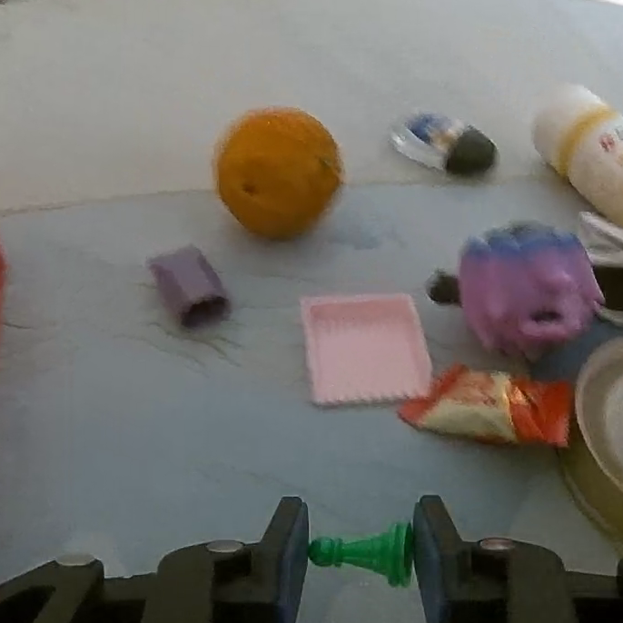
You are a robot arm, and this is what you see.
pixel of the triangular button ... Not visible.
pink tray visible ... Yes.
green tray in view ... No.
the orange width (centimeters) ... 5.3
